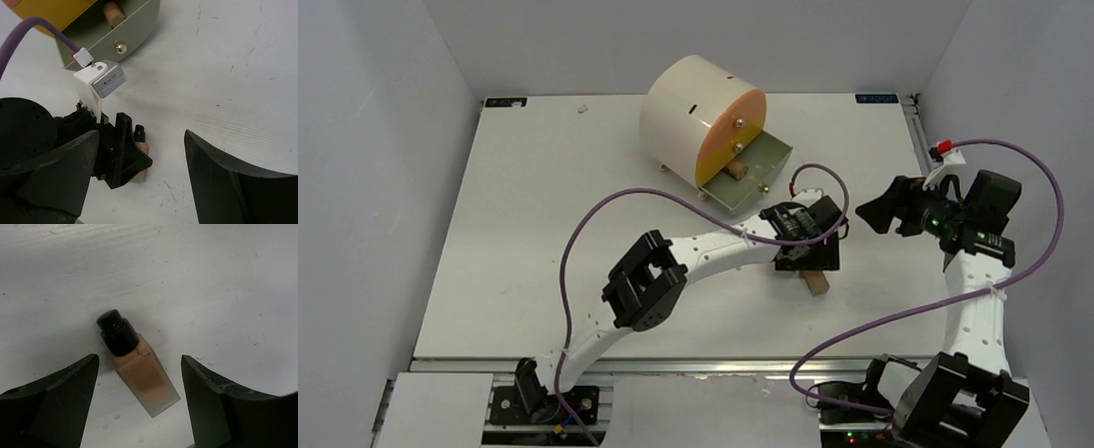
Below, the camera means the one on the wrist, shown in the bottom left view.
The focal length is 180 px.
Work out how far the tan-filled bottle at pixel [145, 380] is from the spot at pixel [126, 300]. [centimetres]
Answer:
About 6.4 cm apart.
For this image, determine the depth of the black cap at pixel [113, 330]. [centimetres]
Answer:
The black cap at pixel [113, 330] sits about 12.5 cm away.
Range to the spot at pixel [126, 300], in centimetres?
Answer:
Around 14.4 cm.
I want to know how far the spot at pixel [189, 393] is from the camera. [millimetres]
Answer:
The spot at pixel [189, 393] sits about 121 mm away.
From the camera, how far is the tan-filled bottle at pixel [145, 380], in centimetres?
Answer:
14.2 cm, roughly.
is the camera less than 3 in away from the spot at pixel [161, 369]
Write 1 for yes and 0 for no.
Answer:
0
